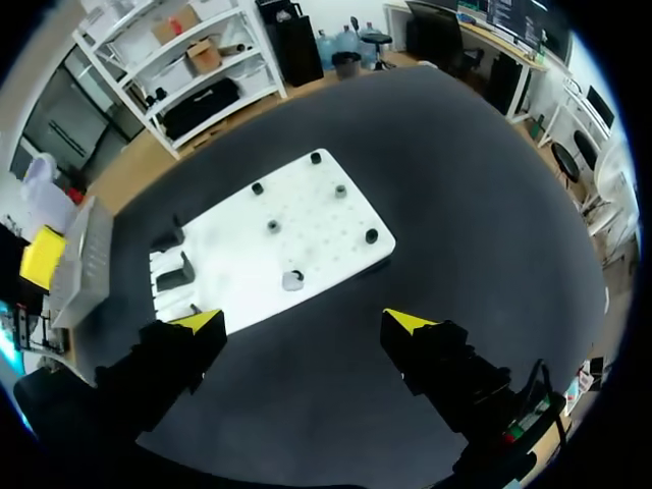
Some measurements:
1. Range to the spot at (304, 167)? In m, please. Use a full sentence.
Measured from the camera, the spot at (304, 167) is 0.258 meters away.
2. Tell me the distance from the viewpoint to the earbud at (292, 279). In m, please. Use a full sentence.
From where the picture was taken, the earbud at (292, 279) is about 0.190 meters away.
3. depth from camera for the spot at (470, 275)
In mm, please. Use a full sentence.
The camera sees the spot at (470, 275) at a depth of 172 millimeters.
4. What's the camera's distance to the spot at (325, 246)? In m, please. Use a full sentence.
Along the camera's viewing axis, the spot at (325, 246) is 0.211 meters out.
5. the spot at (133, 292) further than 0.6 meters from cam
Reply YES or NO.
NO
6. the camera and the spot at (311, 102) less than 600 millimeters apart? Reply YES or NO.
YES
